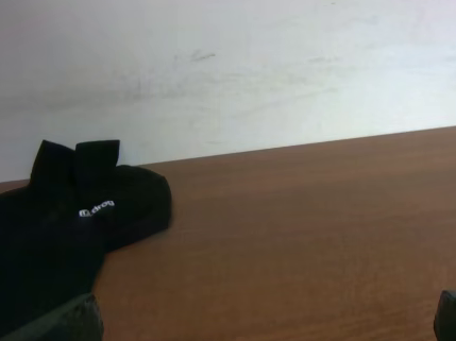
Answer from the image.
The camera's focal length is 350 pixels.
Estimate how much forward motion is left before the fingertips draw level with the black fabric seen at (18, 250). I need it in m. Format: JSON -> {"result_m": 0.261}
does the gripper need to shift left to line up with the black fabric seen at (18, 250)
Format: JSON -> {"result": true}
